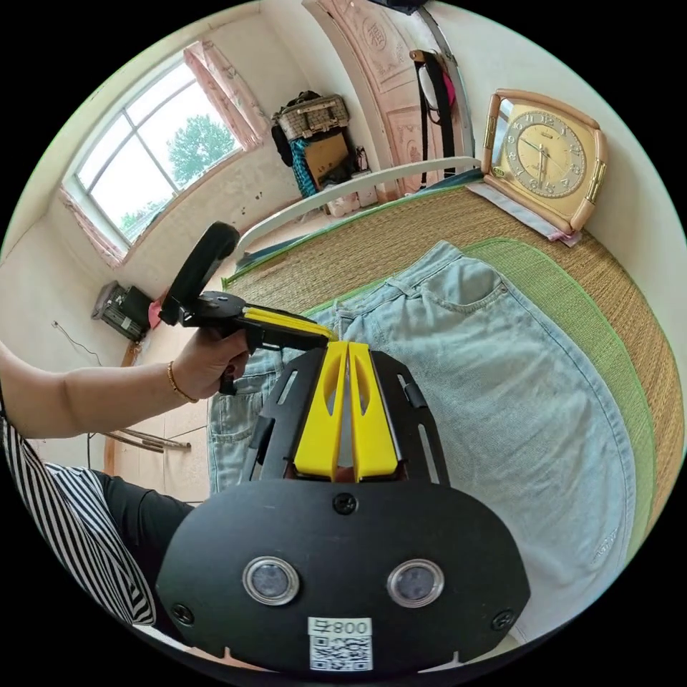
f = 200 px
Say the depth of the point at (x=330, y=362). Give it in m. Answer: 0.099m
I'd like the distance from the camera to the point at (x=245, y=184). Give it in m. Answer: 1.303m
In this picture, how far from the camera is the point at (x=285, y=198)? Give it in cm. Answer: 151.9cm
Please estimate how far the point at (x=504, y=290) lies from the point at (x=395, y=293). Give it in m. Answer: 0.127m
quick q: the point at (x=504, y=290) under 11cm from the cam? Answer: no
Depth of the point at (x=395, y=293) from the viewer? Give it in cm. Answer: 22.0cm
